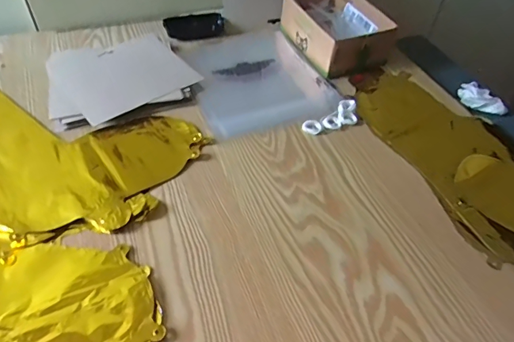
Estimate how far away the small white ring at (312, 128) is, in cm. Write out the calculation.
Opposite edges: (301, 128), (323, 128)
Real size ≈ 3.2 cm
Size in pixels = 323 − 301 = 22 px
Focal length ≈ 410 px
Distance = focal length × real size / size in pixels = 410 × 3.2 / 22 = 59.6 cm
